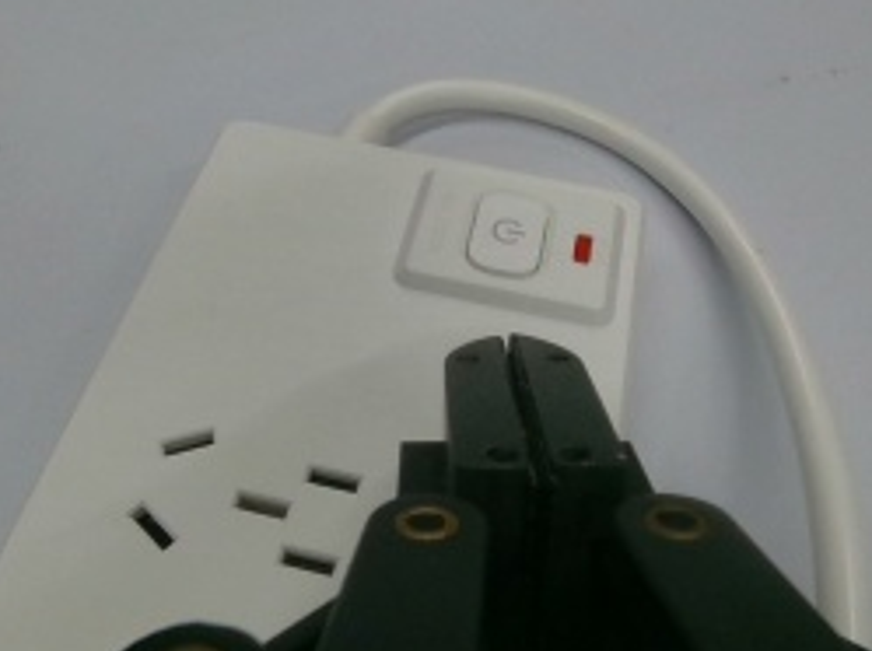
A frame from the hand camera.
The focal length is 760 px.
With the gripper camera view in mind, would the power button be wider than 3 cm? no
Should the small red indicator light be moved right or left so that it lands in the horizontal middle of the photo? left
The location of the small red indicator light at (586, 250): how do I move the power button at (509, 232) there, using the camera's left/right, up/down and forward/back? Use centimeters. 1.4 cm right, 0.3 cm down, 0.1 cm back
